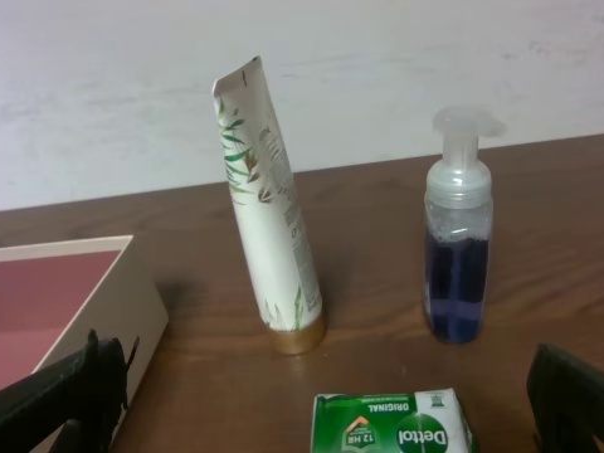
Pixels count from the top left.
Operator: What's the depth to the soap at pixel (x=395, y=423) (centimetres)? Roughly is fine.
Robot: 22
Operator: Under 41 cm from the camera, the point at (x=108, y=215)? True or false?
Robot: False.
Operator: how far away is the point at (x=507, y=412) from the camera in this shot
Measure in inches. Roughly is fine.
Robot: 10
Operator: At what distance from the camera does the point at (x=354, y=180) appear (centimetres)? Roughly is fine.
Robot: 57
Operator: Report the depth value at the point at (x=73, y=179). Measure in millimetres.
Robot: 634
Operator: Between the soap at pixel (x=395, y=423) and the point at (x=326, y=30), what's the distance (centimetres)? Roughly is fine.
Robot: 47
